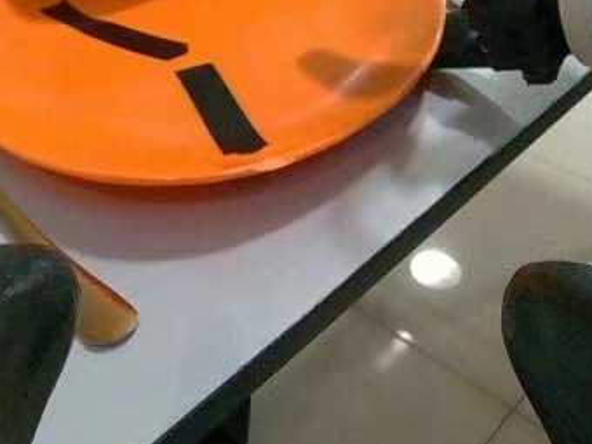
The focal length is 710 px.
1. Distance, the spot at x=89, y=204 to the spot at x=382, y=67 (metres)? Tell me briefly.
Straight line: 0.138 metres.
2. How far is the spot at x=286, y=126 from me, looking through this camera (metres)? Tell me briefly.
Approximately 0.279 metres.
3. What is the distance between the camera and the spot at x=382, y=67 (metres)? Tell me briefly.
Estimated at 0.306 metres.
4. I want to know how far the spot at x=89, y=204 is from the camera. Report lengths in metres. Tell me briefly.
Close to 0.247 metres.
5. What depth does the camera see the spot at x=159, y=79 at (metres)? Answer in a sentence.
Its depth is about 0.304 metres.
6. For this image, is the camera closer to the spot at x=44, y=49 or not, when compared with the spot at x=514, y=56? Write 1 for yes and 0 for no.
0
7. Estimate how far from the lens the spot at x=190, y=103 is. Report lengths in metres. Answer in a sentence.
Its depth is about 0.292 metres.
